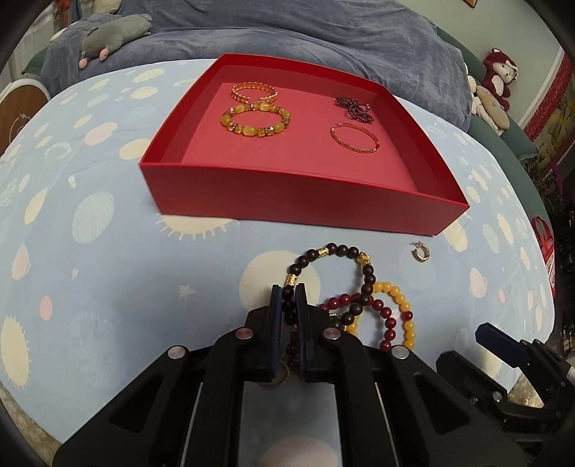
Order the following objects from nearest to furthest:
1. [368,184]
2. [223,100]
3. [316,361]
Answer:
[316,361]
[368,184]
[223,100]

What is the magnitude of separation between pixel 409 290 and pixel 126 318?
0.642ft

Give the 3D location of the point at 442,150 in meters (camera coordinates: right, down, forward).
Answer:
(0.268, -0.144, 0.296)

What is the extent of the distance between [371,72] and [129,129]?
2.979 ft

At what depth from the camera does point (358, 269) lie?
0.485 feet

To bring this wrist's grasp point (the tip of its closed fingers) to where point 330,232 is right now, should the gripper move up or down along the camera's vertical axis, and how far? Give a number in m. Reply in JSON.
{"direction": "up", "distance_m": 0.035}

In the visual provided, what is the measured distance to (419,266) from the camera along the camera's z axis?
0.160 metres

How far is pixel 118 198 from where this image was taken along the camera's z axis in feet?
0.447

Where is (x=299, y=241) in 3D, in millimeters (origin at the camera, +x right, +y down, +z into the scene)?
(8, 5, 150)

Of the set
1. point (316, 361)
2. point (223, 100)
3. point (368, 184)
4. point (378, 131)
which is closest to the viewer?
point (316, 361)

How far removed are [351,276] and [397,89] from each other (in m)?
0.948

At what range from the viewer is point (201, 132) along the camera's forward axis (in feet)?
0.617

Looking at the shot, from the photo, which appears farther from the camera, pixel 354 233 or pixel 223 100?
pixel 223 100

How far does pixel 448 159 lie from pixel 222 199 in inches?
14.31

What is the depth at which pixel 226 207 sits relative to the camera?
0.442 feet

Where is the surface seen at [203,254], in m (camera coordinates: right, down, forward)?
(-0.053, 0.013, 0.131)

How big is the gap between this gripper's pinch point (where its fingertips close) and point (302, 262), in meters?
0.021

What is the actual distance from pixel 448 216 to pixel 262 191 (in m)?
0.152

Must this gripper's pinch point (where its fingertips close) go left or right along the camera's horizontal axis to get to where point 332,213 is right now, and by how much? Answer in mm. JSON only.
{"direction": "right", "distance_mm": 30}

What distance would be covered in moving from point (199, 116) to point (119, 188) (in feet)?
0.355

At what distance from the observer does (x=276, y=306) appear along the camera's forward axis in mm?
98

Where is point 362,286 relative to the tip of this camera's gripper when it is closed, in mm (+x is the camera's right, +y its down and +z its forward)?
(48, -1, 3)

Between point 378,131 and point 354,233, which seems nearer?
point 354,233

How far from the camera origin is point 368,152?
0.220 m

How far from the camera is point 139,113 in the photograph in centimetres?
19.5

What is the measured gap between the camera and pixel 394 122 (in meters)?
0.242
